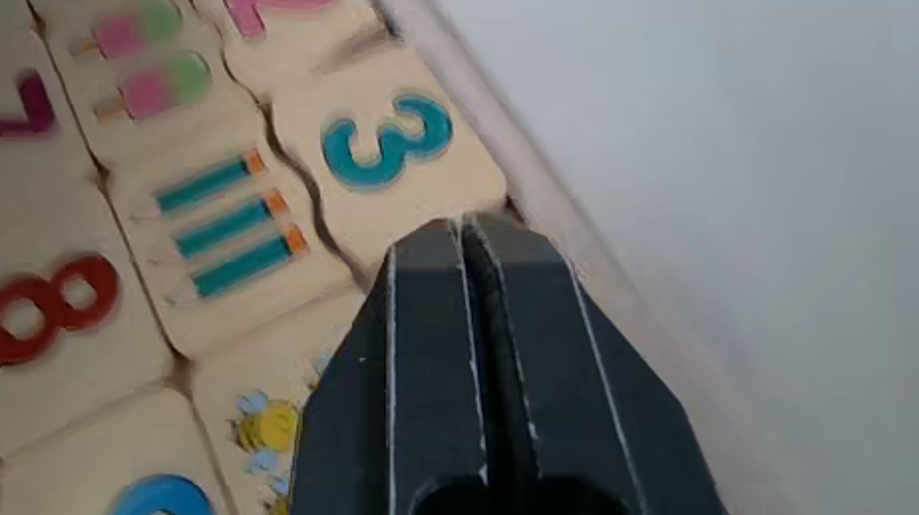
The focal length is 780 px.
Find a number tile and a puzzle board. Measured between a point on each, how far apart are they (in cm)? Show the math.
Number tile: at (394, 160), depth ~ 12.3 cm
Puzzle board: at (98, 138), depth ~ 12.7 cm
Difference across the image ~ 4.9 cm
Depth difference = 12.7 - 12.3 = 0.4 cm
Distance = sqrt(difference across the image**2 + depth difference**2) = sqrt(4.9**2 + 0.4**2) = 4.9 cm
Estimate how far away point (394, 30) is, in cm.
13.7
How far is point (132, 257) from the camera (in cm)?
11.7
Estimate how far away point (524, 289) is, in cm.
7.6
